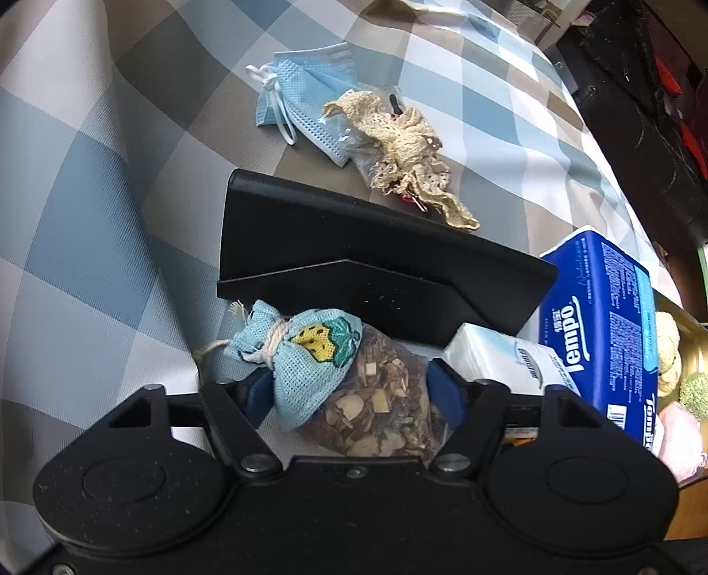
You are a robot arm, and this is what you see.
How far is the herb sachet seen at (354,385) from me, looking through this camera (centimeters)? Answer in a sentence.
Relative to the camera, the herb sachet seen at (354,385) sits at a depth of 12.1 cm.

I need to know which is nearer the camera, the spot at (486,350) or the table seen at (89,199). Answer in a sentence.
Of the spot at (486,350) and the table seen at (89,199), nearest the camera position is the table seen at (89,199).

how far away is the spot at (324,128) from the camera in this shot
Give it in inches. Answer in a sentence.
The range from the camera to the spot at (324,128) is 6.9 in.

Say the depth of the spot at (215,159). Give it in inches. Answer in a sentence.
The distance from the camera to the spot at (215,159) is 6.5 in.

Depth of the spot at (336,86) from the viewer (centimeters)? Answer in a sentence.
From the lens, the spot at (336,86) is about 17.3 cm away.

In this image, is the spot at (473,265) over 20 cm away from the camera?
no

